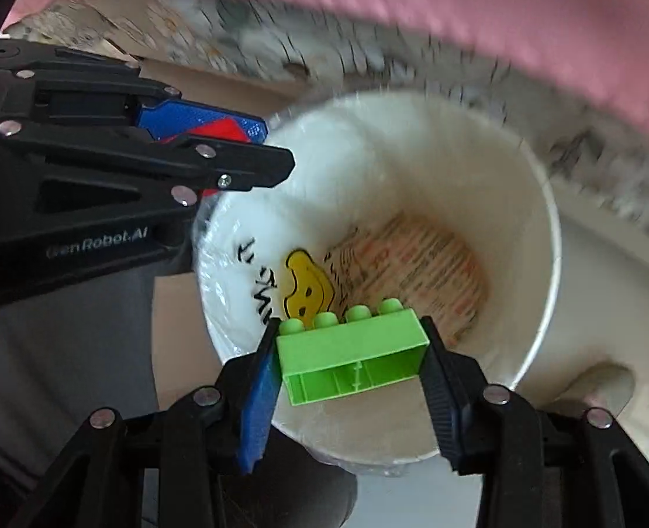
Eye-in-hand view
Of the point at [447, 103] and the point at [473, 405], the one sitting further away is the point at [447, 103].
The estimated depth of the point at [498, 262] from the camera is 335mm.
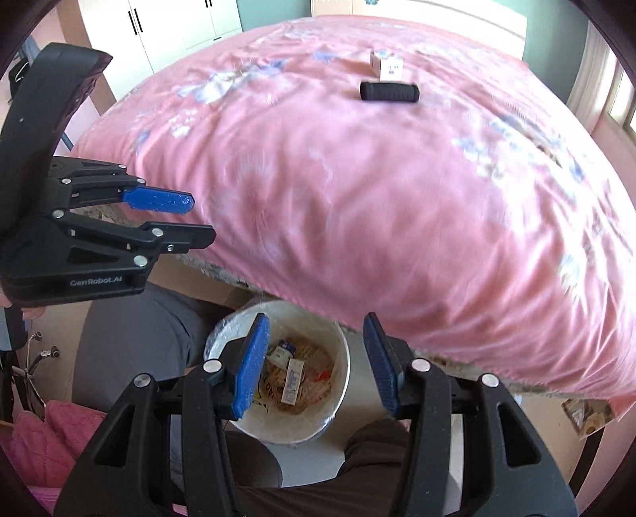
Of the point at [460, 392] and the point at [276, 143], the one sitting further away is the point at [276, 143].
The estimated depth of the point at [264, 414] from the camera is 389mm.
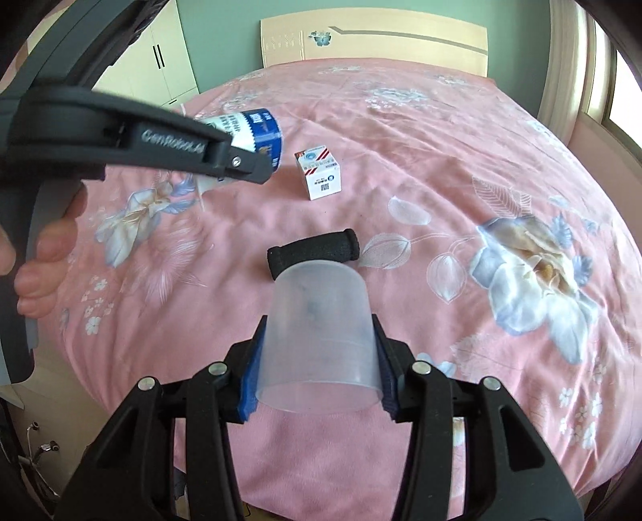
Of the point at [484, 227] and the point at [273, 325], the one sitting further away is the point at [484, 227].
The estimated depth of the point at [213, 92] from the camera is 1030mm.
